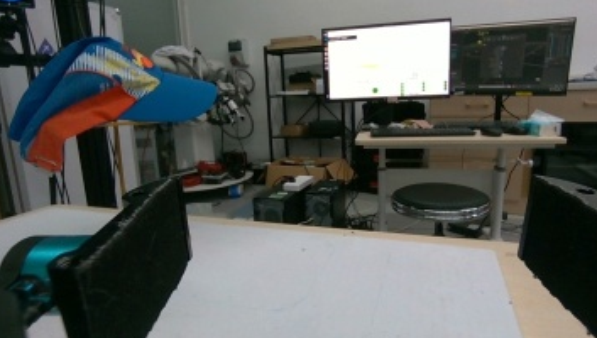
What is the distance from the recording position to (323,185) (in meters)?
1.983

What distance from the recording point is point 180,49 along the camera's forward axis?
296.8cm

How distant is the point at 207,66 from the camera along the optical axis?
3.190m

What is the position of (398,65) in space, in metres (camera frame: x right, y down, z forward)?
(0.476, -0.494, 1.730)

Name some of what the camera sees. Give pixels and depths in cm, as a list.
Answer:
- cap (100, 88): 40.5 cm

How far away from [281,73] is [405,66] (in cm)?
191.1

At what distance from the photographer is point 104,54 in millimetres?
406

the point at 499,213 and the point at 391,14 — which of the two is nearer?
the point at 499,213

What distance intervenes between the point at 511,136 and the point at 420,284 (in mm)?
1263

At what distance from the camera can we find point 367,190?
2.984 metres

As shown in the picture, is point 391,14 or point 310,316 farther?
point 391,14

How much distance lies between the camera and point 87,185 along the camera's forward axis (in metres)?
1.515

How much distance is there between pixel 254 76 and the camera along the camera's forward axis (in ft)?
11.650

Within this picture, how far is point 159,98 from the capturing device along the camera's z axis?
1.459 feet

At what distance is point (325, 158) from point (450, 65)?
1709mm

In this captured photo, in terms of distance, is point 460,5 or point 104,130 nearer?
point 104,130

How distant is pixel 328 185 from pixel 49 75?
1660 mm

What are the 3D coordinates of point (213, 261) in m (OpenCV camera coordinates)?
(-0.105, 0.116, 0.464)
